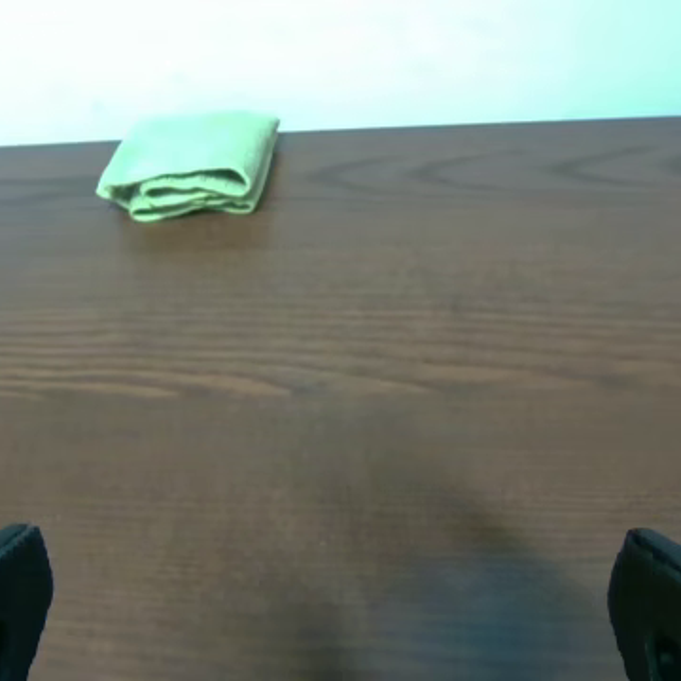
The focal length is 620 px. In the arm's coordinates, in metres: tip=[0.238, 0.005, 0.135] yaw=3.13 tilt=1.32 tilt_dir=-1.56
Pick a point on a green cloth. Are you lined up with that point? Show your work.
Green cloth: pixel (188, 167)
Going straight down, the gripper lands: below the picture
Gap right in the picture ≈ -0.107 m
Gap up in the picture ≈ 0.377 m
Picture right, in the arm's axes = (cos(yaw), sin(yaw)) = (cos(3.13), sin(3.13)) = (-1.000, 0.012)
Picture up, in the arm's axes = (-sin(yaw), cos(yaw)) = (-0.012, -1.000)
Move = gap right × picture right + gap up × picture up = -0.107 × (-1.000, 0.012) + 0.377 × (-0.012, -1.000) = (0.102, -0.378) m
Target = tip + move = (0.238, 0.005) + (0.102, -0.378) = (0.340, -0.373) m
Distance to move = √(0.102² + (-0.378)²) = 0.392 m
Lined up (within 0.02 m)? 0.392 ≥ 0.02, so no
